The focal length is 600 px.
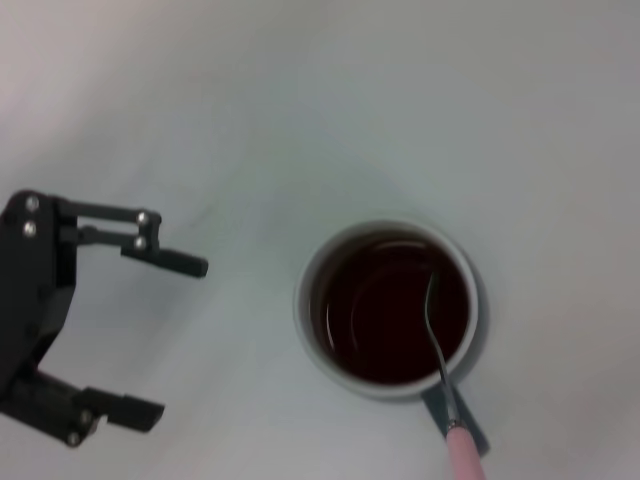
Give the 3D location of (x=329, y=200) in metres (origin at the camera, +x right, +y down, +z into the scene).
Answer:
(0.002, -0.025, 0.366)

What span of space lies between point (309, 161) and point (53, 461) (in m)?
0.239

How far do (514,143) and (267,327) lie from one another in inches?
7.05

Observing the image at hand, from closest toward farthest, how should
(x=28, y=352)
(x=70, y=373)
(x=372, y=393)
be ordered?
(x=28, y=352)
(x=372, y=393)
(x=70, y=373)

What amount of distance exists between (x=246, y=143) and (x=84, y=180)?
0.370ft

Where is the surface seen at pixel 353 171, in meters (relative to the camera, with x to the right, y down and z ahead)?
(0.016, -0.042, 0.366)

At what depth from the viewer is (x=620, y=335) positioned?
31.8 cm

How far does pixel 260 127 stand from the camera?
0.384 m

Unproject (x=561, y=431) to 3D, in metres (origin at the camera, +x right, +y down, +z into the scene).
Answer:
(0.121, 0.098, 0.316)

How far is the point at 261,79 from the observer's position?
0.391 m

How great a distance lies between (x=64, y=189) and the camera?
405 mm

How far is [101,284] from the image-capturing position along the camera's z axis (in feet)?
1.266

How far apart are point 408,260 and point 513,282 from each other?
2.29 inches

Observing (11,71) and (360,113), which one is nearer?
(360,113)

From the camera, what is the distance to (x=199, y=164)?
0.388 meters

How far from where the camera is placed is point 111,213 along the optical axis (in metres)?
0.230

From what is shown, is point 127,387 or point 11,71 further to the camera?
point 11,71

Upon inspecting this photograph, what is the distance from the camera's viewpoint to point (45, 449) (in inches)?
14.64

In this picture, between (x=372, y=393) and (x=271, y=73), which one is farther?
(x=271, y=73)

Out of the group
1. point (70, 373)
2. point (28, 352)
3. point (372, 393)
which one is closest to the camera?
point (28, 352)

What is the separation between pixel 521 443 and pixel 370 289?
0.369ft

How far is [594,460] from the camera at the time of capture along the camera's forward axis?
31.0 cm

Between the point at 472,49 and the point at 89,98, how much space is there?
253 mm
